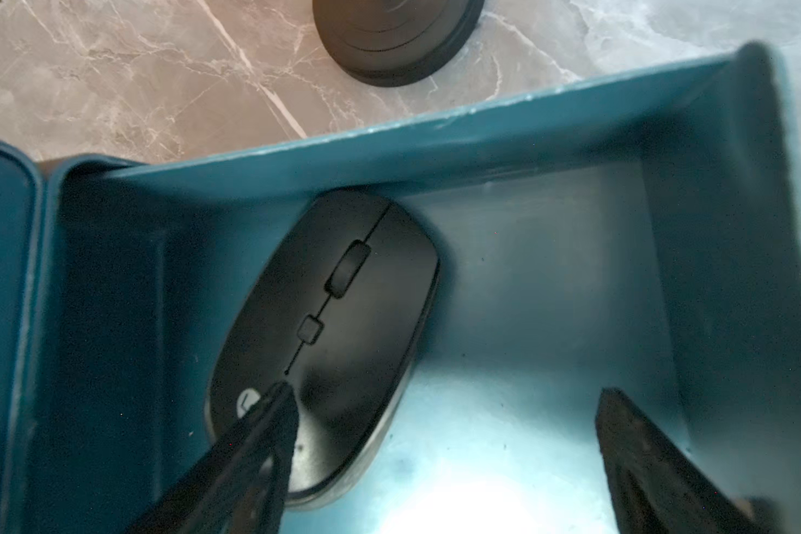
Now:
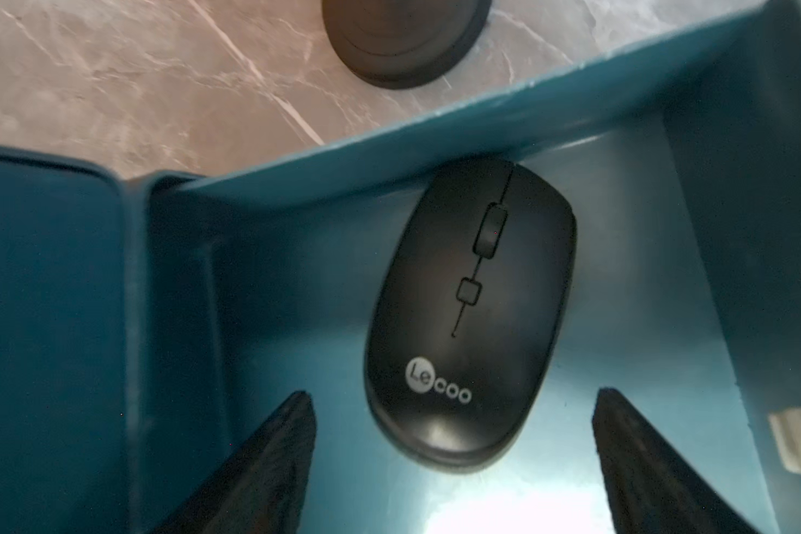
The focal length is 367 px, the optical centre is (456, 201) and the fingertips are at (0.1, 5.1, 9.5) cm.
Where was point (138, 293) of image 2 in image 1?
[35, 285]
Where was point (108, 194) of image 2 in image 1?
[19, 177]
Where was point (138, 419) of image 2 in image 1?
[18, 421]
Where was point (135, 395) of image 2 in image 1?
[20, 396]
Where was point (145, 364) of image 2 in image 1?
[32, 360]
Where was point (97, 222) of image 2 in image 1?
[4, 206]
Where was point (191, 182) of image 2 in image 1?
[121, 170]
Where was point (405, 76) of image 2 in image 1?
[391, 74]
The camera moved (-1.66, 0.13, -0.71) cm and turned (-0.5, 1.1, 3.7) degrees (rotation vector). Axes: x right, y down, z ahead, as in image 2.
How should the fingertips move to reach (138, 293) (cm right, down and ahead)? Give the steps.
In image 1: (35, 285)
Lens distortion: small
Corrected for the turn = (35, 285) rotated by (0.5, -1.1, -3.7) degrees = (26, 311)
Parallax in x = 26 - 138 = -112 px
Pixels from centre = 26 - 456 = -430 px
Depth = (focal length × move right - pixels from centre × move ahead) / parallax = (367 × (-1.66) - (-430) × (-0.71)) / (-112) = (-609.22 - 305.3) / (-112) = -914.52 / (-112) = 8.2 cm
Right of the camera = (x - centre x) × depth / focal length = (138 - 456) × 8.2 / 367 = -7.1 cm
Down from the camera = (y - centre y) × depth / focal length = (293 - 201) × 8.2 / 367 = 2.1 cm
Offset = (right, down, depth) - fingertips = (-7.1, 2.1, 8.2) - (0.1, 5.1, 9.5) = (-7.2, -3.0, -1.3) cm
Would closing now pinch that exact spot? no
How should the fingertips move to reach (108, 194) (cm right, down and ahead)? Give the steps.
In image 1: (19, 177)
Lens distortion: small
Corrected for the turn = (19, 177) rotated by (0.5, -1.1, -3.7) degrees = (1, 202)
Parallax in x = 1 - 108 = -107 px
Pixels from centre = 1 - 456 = -455 px
Depth = (focal length × move right - pixels from centre × move ahead) / parallax = (367 × (-1.66) - (-455) × (-0.71)) / (-107) = (-609.22 - 323.05) / (-107) = -932.27 / (-107) = 8.7 cm
Right of the camera = (x - centre x) × depth / focal length = (108 - 456) × 8.7 / 367 = -8.2 cm
Down from the camera = (y - centre y) × depth / focal length = (194 - 201) × 8.7 / 367 = -0.2 cm
Offset = (right, down, depth) - fingertips = (-8.2, -0.2, 8.7) - (0.1, 5.1, 9.5) = (-8.3, -5.3, -0.8) cm
Would closing now pinch that exact spot? no
